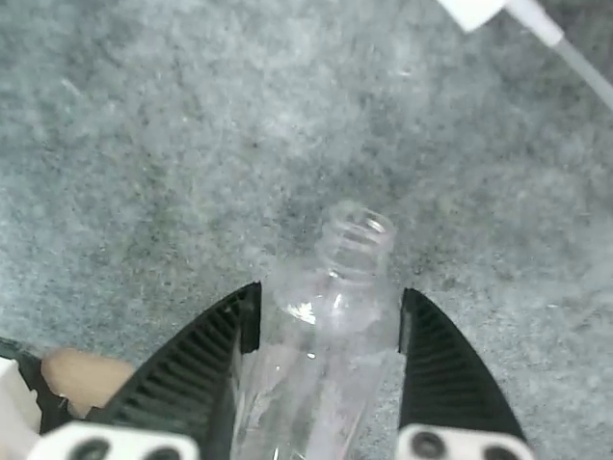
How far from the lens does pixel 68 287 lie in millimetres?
156

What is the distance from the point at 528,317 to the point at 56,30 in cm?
17.4

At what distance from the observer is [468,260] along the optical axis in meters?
0.145

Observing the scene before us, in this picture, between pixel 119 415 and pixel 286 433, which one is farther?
pixel 286 433

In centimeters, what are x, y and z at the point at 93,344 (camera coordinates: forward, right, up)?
(16.5, -8.0, -4.3)

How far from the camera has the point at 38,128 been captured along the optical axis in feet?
0.443

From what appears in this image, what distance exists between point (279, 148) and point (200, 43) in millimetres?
36

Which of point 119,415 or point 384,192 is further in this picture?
point 384,192

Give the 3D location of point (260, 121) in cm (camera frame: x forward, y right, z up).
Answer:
(13.1, -1.4, 3.3)

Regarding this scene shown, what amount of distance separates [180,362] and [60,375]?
107 mm

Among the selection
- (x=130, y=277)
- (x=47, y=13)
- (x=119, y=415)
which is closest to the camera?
(x=119, y=415)

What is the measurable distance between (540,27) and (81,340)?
0.181 m

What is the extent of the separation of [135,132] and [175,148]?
0.042ft

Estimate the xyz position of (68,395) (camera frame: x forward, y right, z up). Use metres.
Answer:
(0.178, -0.096, -0.067)

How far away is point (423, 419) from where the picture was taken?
8.5 centimetres

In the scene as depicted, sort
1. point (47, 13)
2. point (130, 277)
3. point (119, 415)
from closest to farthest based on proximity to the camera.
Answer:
point (119, 415) < point (47, 13) < point (130, 277)

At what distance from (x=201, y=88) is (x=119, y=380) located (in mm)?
118

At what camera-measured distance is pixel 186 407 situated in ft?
0.281

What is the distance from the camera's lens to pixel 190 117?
0.132m

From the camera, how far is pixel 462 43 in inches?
4.75

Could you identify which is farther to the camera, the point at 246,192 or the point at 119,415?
the point at 246,192

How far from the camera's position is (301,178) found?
0.137 metres

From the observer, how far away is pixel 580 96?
124mm
